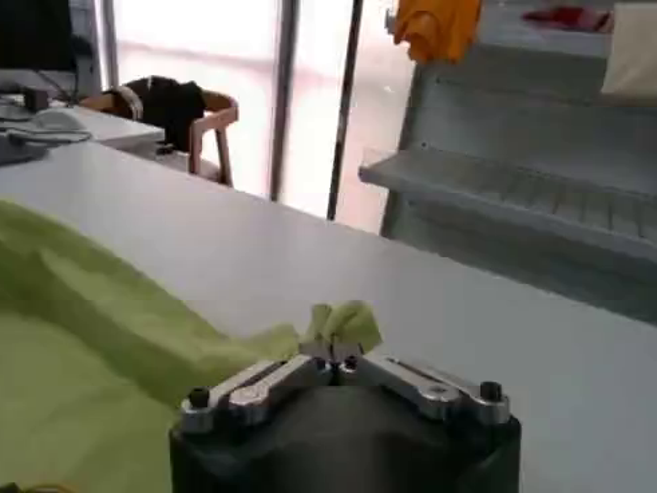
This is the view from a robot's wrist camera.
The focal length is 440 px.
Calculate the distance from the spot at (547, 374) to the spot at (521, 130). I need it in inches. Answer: 42.7
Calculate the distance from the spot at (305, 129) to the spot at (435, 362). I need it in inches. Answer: 66.5
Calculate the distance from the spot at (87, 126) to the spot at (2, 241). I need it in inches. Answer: 30.5
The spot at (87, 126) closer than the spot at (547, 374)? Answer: no
